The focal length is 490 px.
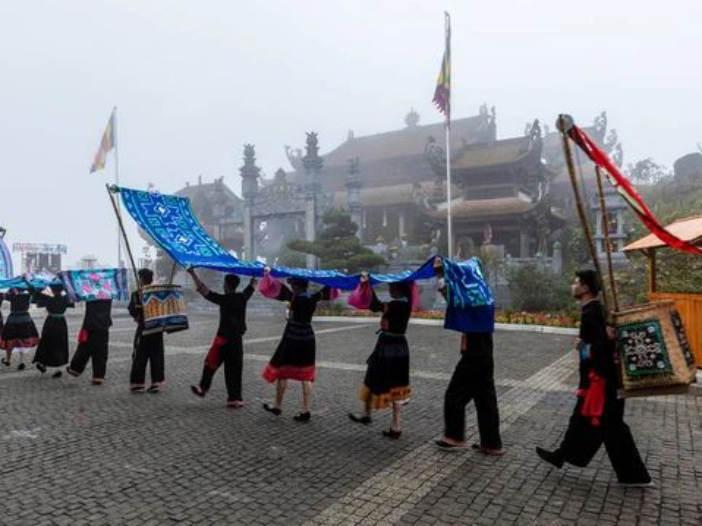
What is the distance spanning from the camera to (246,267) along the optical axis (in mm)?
5683

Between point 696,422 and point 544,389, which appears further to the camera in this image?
point 544,389

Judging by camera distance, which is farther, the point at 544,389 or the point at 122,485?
the point at 544,389

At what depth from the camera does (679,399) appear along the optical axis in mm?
6696

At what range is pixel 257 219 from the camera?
115 ft

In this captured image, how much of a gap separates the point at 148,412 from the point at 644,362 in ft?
18.5

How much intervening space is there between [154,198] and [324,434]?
12.4ft

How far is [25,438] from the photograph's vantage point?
5277 mm

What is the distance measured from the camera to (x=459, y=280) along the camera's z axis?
4752mm

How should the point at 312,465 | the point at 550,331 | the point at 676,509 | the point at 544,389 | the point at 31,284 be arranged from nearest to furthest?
the point at 676,509 → the point at 312,465 → the point at 544,389 → the point at 31,284 → the point at 550,331

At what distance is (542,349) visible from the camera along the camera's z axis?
1162 centimetres

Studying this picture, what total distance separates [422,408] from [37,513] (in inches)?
171

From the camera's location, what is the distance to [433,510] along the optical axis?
351cm

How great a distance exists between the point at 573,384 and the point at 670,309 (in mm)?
4358

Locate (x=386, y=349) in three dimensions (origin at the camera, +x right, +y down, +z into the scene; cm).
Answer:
(39, 95, 530)

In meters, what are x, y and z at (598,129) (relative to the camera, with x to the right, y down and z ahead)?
(20.21, -10.87, 39.05)

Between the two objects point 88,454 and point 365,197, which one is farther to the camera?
point 365,197

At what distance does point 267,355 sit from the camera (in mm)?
11399

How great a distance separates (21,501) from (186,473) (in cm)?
118

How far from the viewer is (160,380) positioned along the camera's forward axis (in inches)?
296

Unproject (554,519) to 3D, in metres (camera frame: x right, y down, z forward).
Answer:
(1.43, 1.80, 3.34)

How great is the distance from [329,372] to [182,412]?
3.24m

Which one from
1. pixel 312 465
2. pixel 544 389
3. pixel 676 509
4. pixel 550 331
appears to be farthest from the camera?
pixel 550 331
